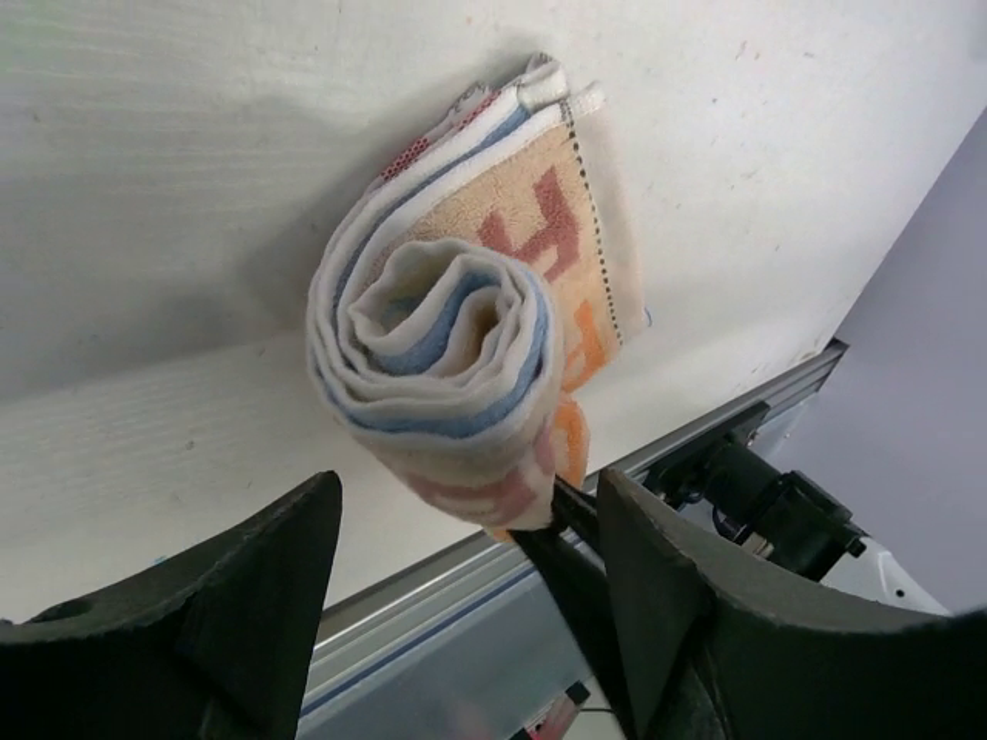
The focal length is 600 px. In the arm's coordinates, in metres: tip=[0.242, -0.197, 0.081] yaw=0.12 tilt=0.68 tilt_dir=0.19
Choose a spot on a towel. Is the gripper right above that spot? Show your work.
Towel: pixel (474, 292)
Spot straight below the gripper: (464, 467)
Error right in the picture ≈ 0.019 m
Error up in the picture ≈ 0.034 m
Picture right, in the arm's axes = (cos(yaw), sin(yaw)) = (cos(0.12), sin(0.12)) = (0.993, 0.120)
Picture up, in the arm's axes = (-sin(yaw), cos(yaw)) = (-0.120, 0.993)
Move = error right * picture right + error up * picture up = 0.019 * (0.993, 0.120) + 0.034 * (-0.120, 0.993) = (0.015, 0.036) m
Target = tip + move = (0.242, -0.197) + (0.015, 0.036) = (0.257, -0.161) m
Distance to move = sqrt(0.015^2 + 0.036^2) = 0.039 m
Lined up (within 0.02 m)? 0.039 >= 0.02, so no
